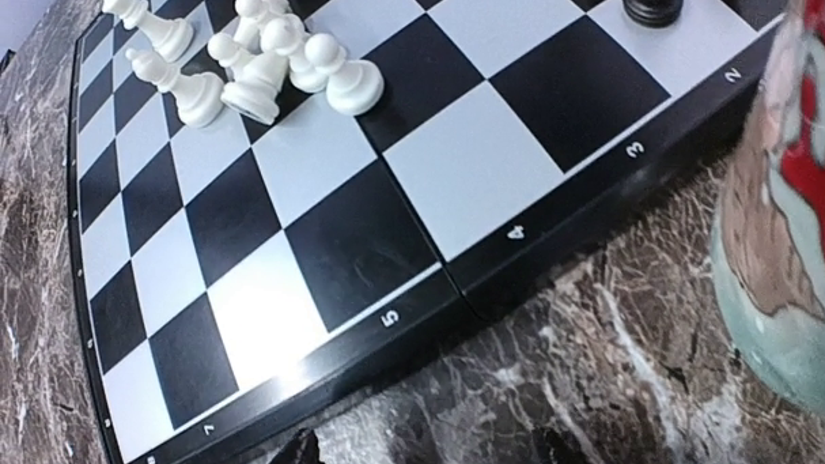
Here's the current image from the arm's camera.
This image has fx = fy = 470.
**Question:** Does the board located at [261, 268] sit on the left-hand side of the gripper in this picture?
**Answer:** Yep

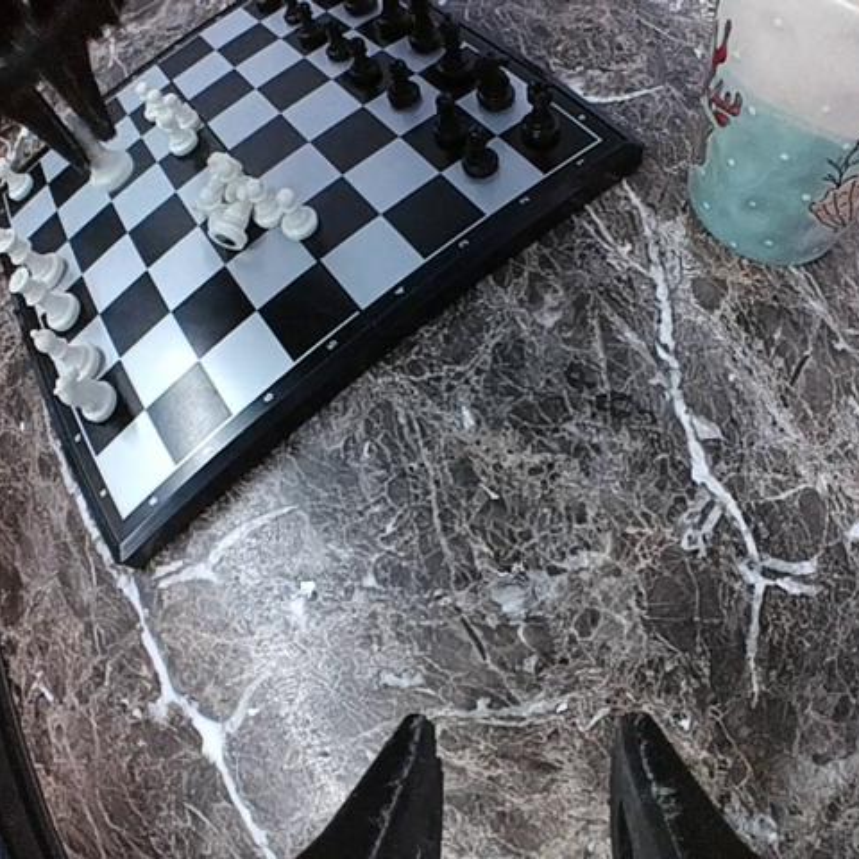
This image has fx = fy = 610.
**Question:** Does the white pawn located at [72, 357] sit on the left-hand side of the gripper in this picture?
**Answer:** Yep

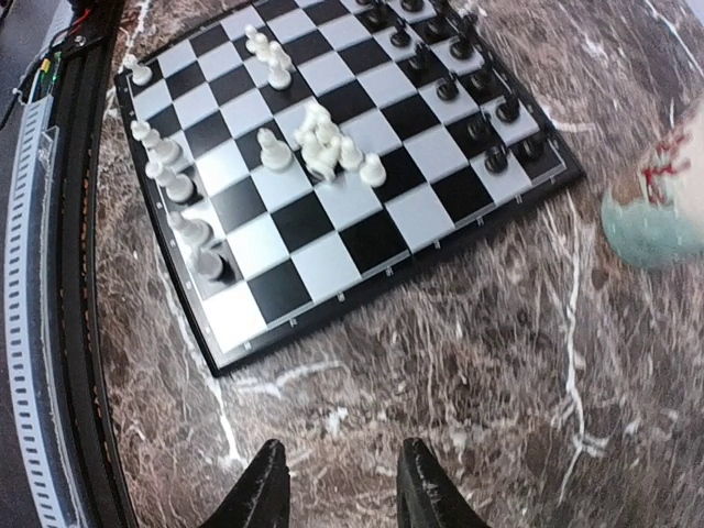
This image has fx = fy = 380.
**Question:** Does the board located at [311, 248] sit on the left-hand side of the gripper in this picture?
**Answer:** Yep

